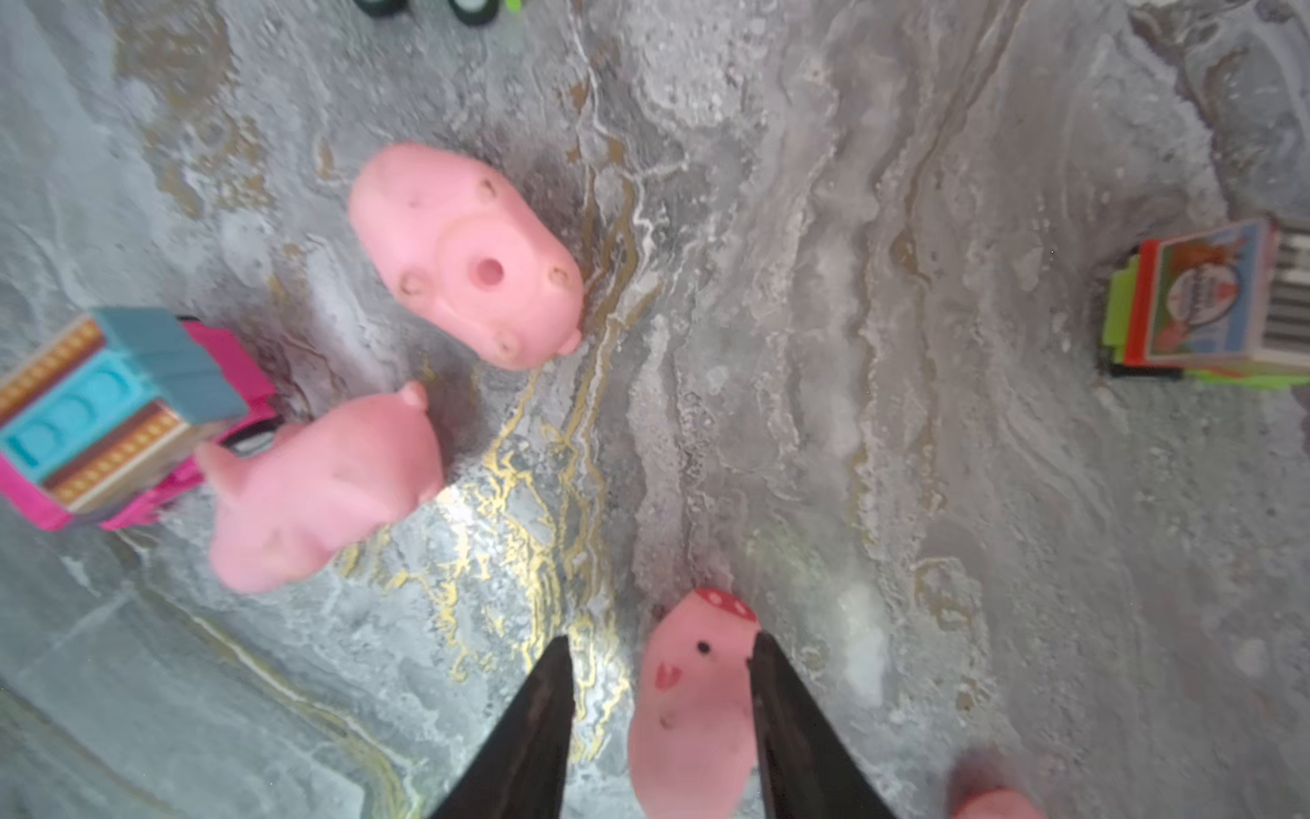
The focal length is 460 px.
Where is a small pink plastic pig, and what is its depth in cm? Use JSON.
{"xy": [461, 248], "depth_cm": 8.8}
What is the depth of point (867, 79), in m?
0.116
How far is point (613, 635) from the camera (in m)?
0.124
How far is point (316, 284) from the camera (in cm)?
11.4
